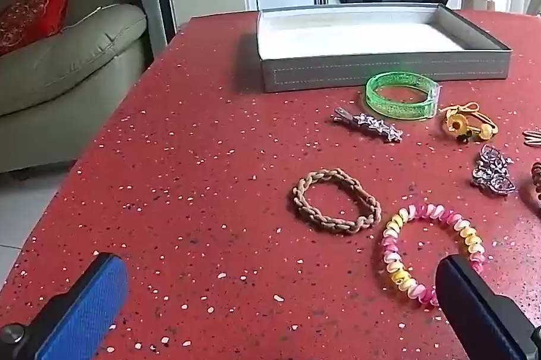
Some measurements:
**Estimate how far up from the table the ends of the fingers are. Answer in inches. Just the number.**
2.8

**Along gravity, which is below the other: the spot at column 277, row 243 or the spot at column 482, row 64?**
spot at column 277, row 243

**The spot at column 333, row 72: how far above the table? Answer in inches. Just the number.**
0.8

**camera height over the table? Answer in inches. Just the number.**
6.9

